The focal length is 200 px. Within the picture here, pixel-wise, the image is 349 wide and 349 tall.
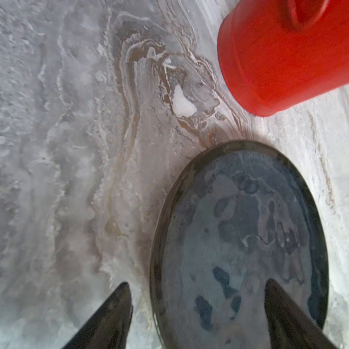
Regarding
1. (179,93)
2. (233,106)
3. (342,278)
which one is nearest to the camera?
(179,93)

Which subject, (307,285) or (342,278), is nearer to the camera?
(307,285)

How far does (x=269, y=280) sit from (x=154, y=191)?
0.268 feet

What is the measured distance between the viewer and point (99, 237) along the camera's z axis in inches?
4.55

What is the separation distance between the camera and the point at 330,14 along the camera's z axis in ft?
0.290

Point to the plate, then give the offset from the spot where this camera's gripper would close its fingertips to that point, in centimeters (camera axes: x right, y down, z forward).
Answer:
[241,241], offset (4.2, -0.4, 5.5)

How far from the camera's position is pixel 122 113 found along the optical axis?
0.411 ft

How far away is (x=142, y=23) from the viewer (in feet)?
0.442

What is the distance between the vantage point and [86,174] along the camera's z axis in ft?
0.378

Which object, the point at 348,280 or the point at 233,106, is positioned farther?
the point at 348,280

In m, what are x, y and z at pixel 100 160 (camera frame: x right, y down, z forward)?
(-0.042, -0.007, 0.119)

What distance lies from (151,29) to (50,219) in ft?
0.413

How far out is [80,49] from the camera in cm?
11.9

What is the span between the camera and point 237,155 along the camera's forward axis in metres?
0.144

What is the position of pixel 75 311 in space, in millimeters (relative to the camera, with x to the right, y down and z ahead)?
(-51, 68, 108)

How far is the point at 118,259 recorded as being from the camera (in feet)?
0.389

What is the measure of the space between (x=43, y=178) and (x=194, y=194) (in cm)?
8.1

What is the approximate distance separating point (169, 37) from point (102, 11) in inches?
1.67
